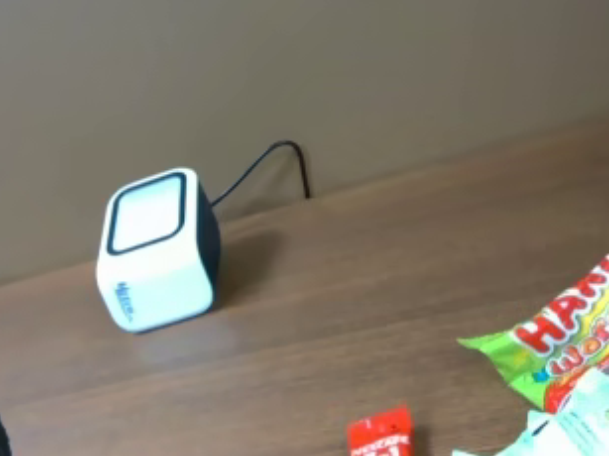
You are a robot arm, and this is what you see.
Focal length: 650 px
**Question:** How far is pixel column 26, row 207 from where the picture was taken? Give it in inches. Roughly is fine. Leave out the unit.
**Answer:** 28

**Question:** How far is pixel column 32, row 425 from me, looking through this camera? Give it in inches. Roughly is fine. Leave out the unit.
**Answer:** 19

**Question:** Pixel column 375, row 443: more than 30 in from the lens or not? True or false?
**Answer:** false

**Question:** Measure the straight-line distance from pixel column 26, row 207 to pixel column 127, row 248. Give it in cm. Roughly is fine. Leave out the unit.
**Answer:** 24

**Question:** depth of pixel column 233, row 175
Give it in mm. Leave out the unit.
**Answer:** 654

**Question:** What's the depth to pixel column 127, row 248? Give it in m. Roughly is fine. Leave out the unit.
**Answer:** 0.53

